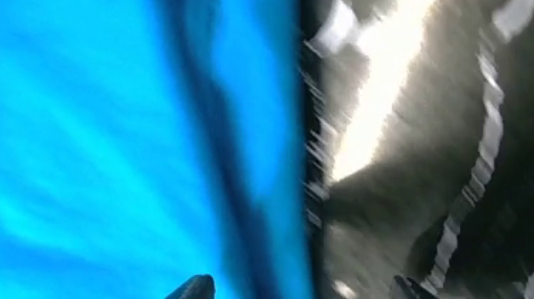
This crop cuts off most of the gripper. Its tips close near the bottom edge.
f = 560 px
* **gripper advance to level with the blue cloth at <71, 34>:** 0.060 metres
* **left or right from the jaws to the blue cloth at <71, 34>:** left
